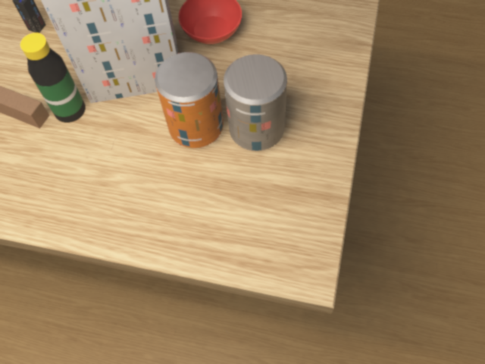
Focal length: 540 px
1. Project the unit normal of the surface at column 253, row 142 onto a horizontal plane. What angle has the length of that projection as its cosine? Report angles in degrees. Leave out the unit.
0
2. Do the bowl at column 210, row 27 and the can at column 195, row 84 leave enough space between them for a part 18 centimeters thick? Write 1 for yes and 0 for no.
0
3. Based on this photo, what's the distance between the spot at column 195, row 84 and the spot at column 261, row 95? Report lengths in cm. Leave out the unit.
8
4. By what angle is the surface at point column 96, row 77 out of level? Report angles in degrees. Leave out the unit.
90
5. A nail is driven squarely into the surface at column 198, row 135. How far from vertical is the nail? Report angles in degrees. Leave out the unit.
90
